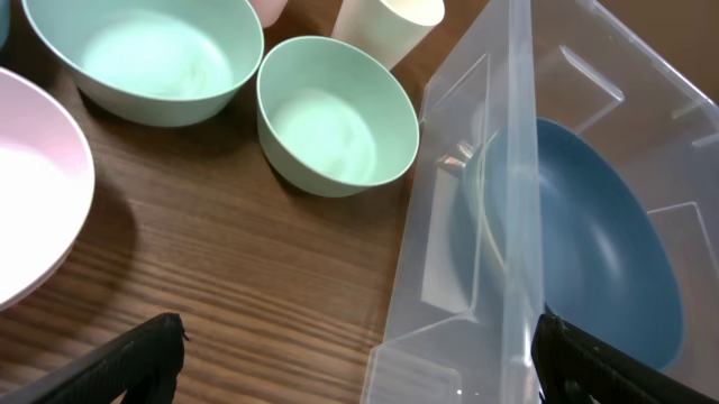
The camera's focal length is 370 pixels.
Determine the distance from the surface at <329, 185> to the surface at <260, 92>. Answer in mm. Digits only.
72
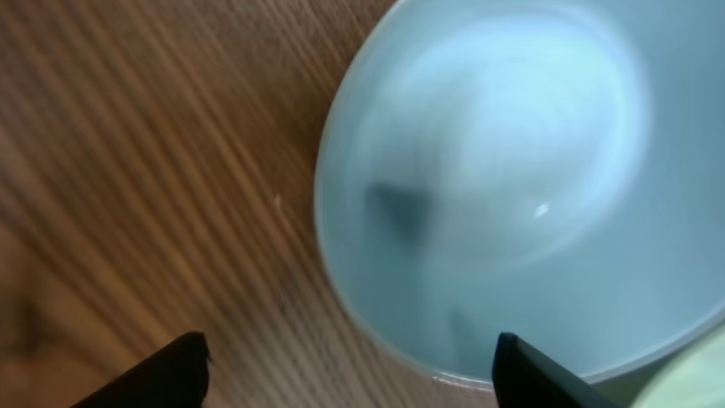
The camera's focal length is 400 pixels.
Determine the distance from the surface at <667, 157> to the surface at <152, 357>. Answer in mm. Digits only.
151
